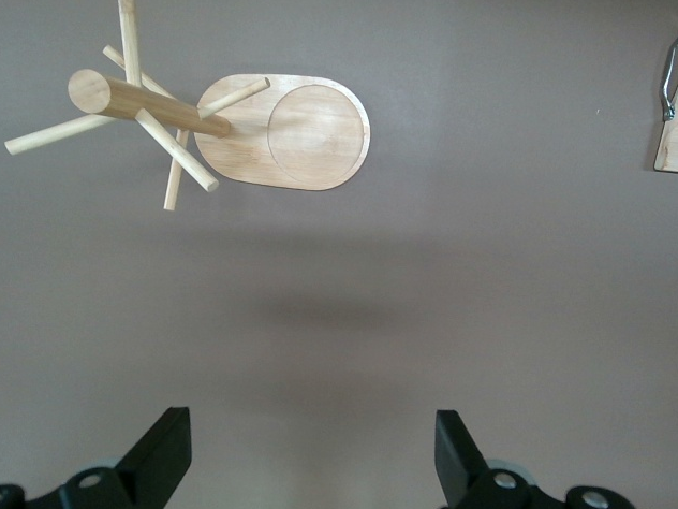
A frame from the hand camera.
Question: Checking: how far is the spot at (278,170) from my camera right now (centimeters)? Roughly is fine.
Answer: 53

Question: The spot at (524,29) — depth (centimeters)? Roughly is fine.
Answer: 49

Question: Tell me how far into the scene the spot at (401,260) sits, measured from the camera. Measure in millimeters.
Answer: 558

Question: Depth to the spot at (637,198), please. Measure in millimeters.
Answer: 541

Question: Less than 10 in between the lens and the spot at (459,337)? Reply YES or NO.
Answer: NO

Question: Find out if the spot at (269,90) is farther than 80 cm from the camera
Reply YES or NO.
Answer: NO

